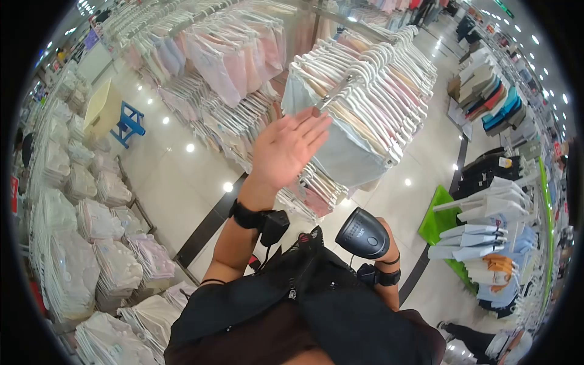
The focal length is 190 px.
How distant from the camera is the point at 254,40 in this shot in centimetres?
34.3

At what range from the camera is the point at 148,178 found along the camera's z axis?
1.472 metres

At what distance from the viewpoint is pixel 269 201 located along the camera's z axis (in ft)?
0.953

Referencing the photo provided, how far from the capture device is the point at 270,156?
25.7cm

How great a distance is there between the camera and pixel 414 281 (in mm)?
1345

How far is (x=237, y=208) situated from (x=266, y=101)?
53.4 centimetres

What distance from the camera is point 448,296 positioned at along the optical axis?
157.2 cm

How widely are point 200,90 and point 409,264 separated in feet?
6.771

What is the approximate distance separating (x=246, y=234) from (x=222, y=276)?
0.092 m

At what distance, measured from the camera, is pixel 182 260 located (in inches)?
50.10

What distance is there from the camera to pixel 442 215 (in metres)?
1.457

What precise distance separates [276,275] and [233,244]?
9.8 cm

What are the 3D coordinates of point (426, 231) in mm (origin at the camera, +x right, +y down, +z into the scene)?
(1262, 470, 1466)

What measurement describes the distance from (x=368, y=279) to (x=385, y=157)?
23.6 cm

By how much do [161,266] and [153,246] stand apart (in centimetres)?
15.3

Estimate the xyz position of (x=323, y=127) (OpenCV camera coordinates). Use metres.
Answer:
(0.043, -0.089, 0.290)

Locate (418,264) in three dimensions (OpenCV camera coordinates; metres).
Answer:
(1.185, 0.790, 1.409)

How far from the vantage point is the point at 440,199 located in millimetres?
1558
